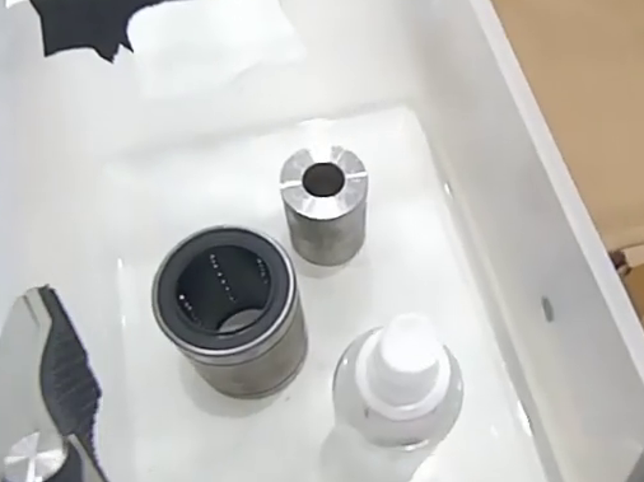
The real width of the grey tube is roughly 34 mm.
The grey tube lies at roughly 254 mm from the camera.
